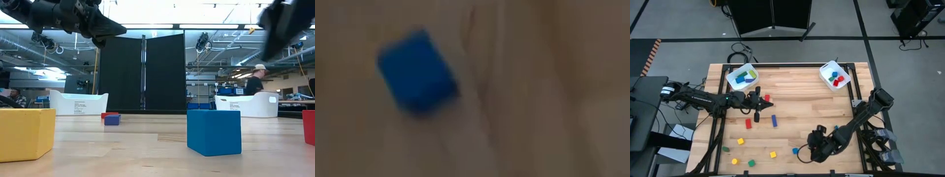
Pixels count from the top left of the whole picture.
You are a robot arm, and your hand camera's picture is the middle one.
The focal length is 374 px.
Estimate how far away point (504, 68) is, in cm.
21.1
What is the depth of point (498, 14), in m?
0.22
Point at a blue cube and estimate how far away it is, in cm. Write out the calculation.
Location: (416, 70)
Opposite edges: (390, 91), (444, 60)
Span in pixels = √((444 - 390)² + (91 - 60)²) = 62 px
Actual span ≈ 3.1 cm
Depth = focal length · actual span / span in pixels = 374 · 3.1 / 62 = 18.7 cm
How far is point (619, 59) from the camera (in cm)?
20.7
